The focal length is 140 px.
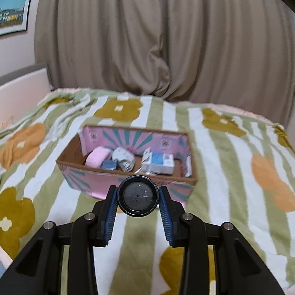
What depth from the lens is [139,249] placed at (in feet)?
0.758

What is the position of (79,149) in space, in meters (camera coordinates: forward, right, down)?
(0.366, -0.195, 0.004)

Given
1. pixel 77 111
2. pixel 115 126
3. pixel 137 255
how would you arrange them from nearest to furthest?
1. pixel 137 255
2. pixel 115 126
3. pixel 77 111

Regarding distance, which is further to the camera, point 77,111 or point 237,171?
point 77,111

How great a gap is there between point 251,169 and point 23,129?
1011 millimetres

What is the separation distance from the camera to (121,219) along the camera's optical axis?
28.6 cm

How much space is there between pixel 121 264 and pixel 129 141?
12.41 inches

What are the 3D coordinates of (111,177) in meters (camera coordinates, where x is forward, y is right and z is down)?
(0.256, -0.069, 0.058)

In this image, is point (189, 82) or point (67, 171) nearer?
point (67, 171)

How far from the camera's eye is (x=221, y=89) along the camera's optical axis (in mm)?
808

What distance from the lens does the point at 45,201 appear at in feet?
0.932

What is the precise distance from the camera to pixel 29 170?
354 millimetres

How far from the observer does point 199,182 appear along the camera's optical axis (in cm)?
36.5

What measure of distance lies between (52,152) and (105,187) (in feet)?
1.074

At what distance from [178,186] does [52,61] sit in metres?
1.297

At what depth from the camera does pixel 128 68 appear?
31.49 inches

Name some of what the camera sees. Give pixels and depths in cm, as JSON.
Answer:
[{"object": "pink cardboard box", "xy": [99, 182], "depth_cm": 27.2}, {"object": "pink roll", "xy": [98, 158], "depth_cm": 37.3}, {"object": "round black container", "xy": [137, 195], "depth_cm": 10.8}, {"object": "blanket", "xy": [216, 158], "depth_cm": 43.9}]

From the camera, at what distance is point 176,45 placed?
676 mm
